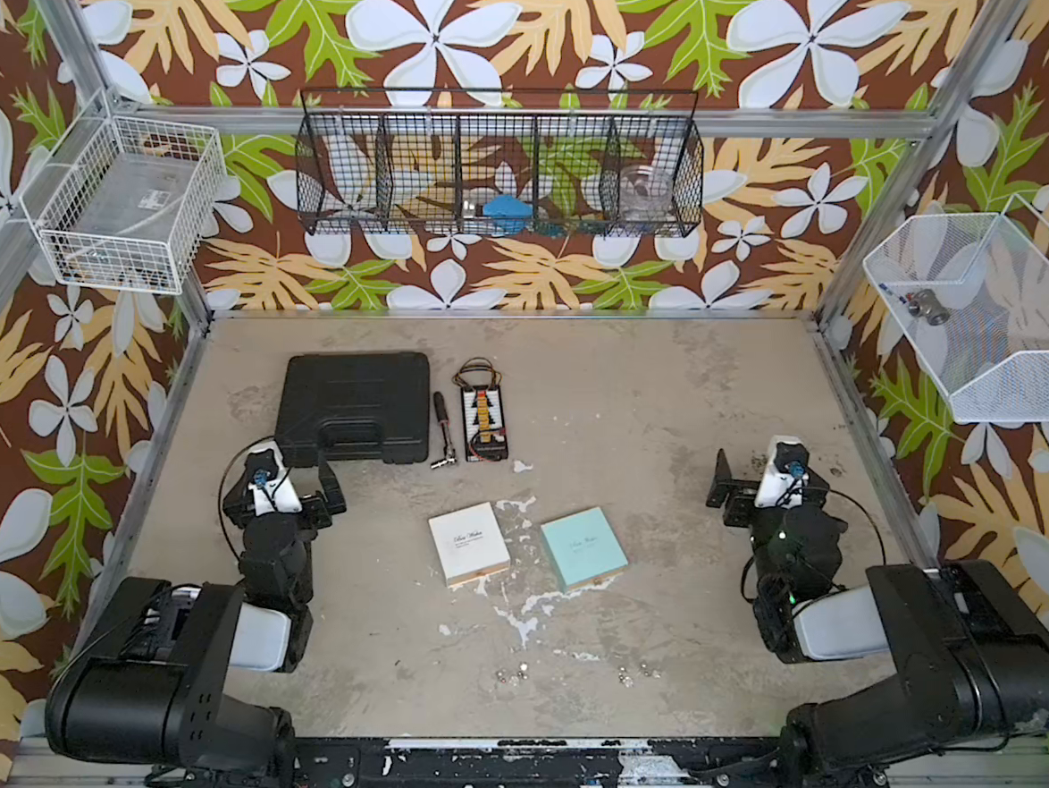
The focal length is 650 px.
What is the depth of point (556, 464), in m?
1.042
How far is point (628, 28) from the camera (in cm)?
86.2
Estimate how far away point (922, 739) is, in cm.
50.2
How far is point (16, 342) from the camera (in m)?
0.780
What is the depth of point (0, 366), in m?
0.748
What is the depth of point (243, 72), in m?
0.912
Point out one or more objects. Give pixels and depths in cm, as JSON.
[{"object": "white wire basket", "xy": [122, 202], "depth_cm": 86.1}, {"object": "black wire basket", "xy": [382, 161], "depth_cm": 98.4}, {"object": "blue object in basket", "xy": [510, 213], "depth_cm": 96.5}, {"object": "black plastic tool case", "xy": [334, 405], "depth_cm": 103.5}, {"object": "white mesh basket", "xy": [1010, 323], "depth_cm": 83.3}]
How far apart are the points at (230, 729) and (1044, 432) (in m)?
0.949
